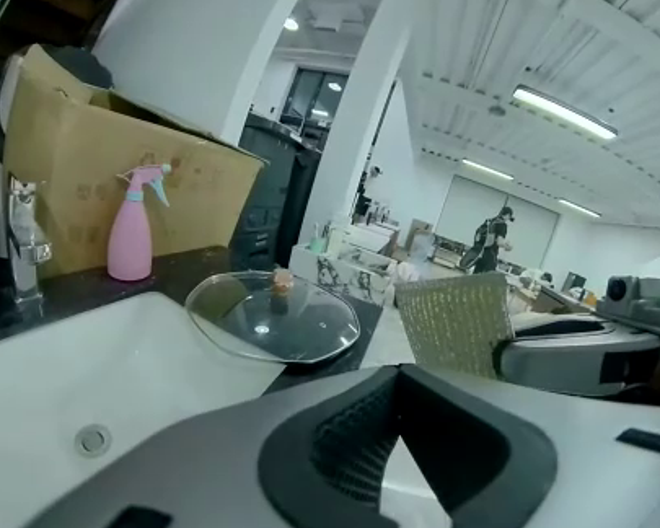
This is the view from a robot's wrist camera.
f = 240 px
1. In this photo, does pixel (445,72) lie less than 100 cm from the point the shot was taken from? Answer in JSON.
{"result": false}
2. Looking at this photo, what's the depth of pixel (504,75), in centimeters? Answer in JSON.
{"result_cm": 182.1}
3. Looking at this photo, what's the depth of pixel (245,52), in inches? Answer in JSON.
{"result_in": 28.5}
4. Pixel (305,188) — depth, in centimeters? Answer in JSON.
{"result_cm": 187.0}
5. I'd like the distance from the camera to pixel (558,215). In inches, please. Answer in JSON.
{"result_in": 148.0}
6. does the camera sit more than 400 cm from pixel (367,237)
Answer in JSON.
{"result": false}
